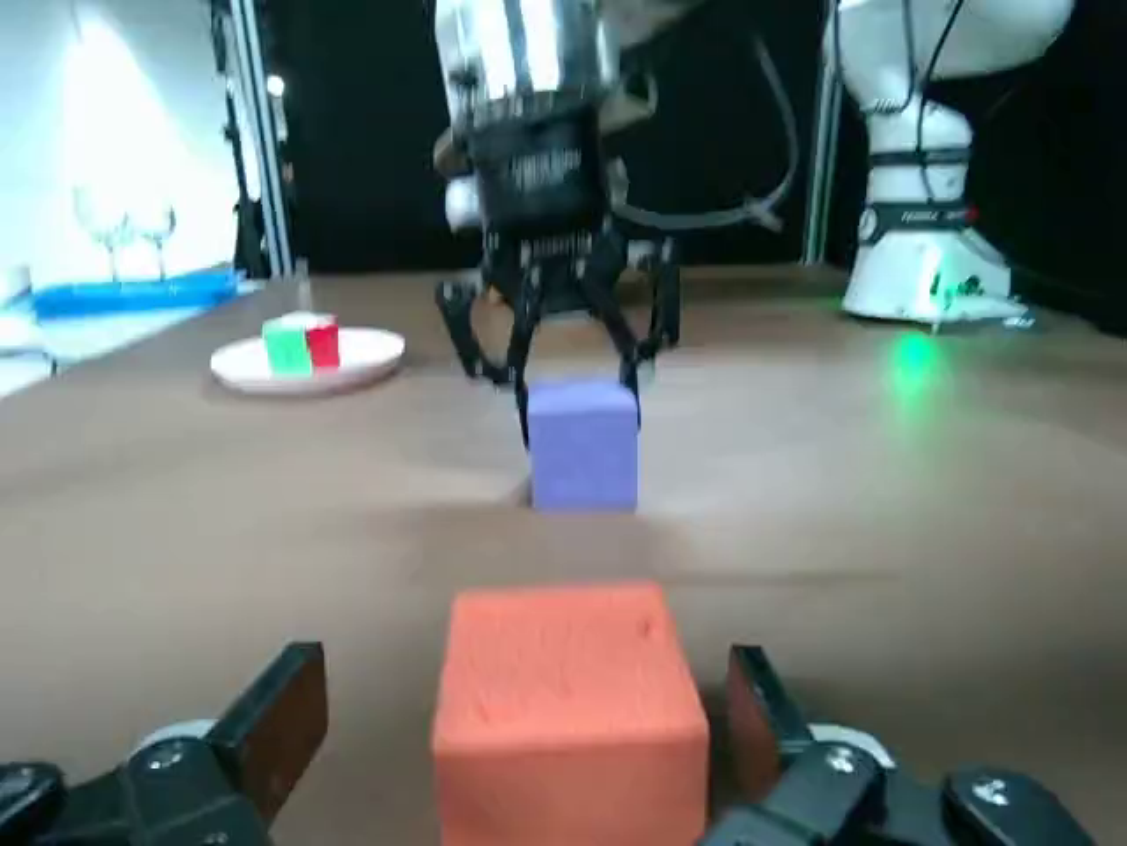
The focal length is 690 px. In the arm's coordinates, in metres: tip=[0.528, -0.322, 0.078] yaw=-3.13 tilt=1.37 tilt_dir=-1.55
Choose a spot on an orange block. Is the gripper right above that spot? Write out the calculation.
Orange block: at (573, 707)
Where the gripper would land: (533, 697)
Error right in the image ≈ 0.010 m
Error up in the image ≈ -0.003 m
Image right, in the arm's axes = (cos(yaw), sin(yaw)) = (cos(-3.13), sin(-3.13)) = (-1.000, -0.012)
Image up, in the arm's axes = (-sin(yaw), cos(yaw)) = (0.012, -1.000)
Move = error right · image right + error up · image up = 0.010 · (-1.000, -0.012) + (-0.003) · (0.012, -1.000) = (-0.010, 0.003) m
New position = tip + move = (0.528, -0.322) + (-0.010, 0.003) = (0.518, -0.319) m
Length of the move = √((-0.010)² + 0.003²) = 0.010 m
Lined up (within 0.02 m)? 0.010 < 0.02, so yes
